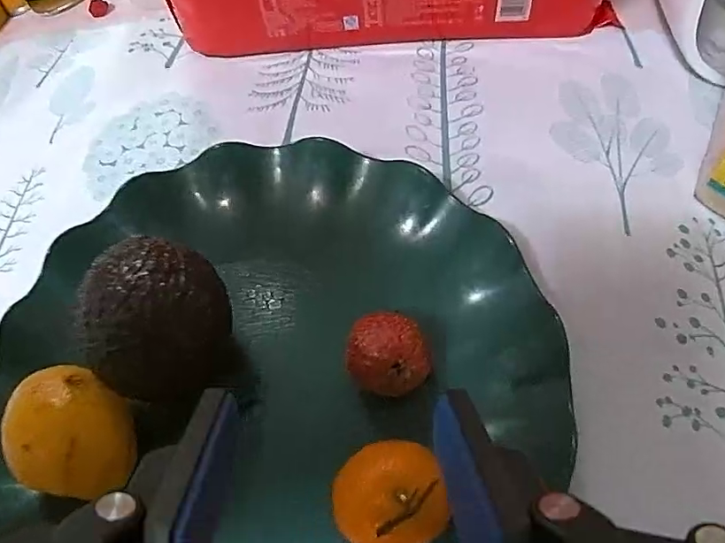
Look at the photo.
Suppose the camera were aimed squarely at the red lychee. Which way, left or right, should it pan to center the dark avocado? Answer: left
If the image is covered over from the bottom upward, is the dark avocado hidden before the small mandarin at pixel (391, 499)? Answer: no
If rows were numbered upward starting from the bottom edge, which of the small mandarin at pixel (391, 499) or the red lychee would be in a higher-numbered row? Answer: the red lychee
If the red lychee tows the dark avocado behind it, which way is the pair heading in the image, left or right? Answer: right
